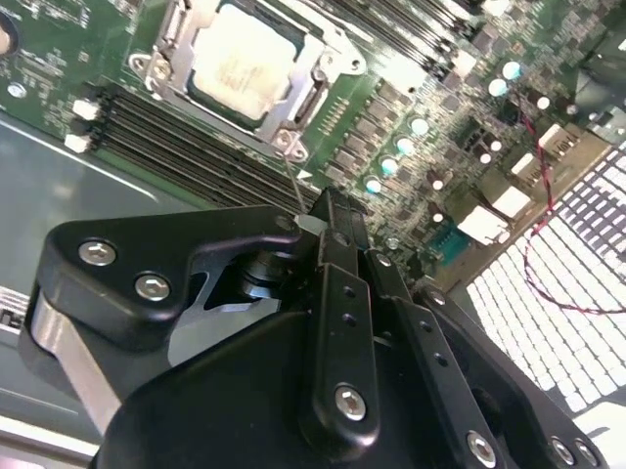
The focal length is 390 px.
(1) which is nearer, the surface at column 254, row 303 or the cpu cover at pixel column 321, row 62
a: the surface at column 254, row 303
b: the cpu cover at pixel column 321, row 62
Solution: a
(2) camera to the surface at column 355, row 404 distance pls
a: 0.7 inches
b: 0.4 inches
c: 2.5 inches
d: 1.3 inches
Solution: c
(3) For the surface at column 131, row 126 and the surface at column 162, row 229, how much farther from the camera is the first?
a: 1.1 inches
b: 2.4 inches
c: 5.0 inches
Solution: c
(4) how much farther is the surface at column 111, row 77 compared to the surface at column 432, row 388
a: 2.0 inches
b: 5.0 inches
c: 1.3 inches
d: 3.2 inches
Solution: b
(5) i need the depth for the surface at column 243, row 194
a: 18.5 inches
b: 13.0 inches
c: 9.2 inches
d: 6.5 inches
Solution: c
